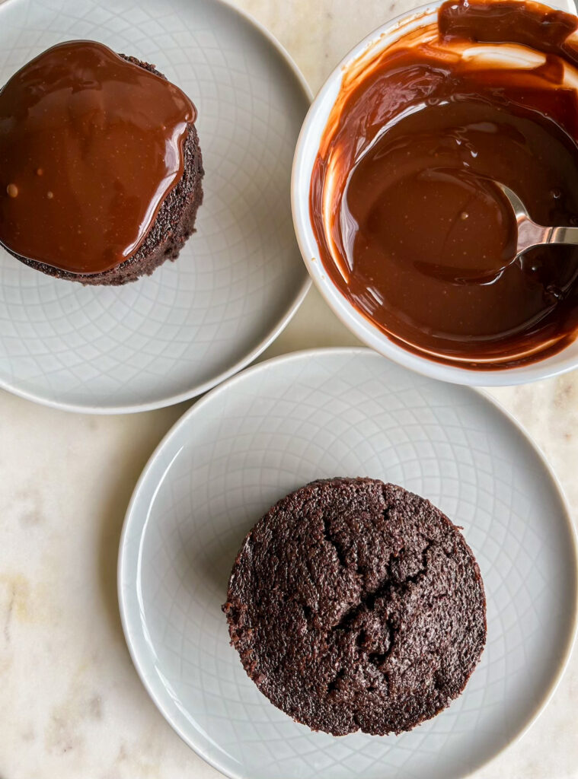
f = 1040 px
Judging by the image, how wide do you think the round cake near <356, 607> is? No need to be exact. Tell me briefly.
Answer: That'd be about 4 inches.
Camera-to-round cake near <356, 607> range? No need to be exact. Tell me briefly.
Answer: I'd estimate 14 inches.
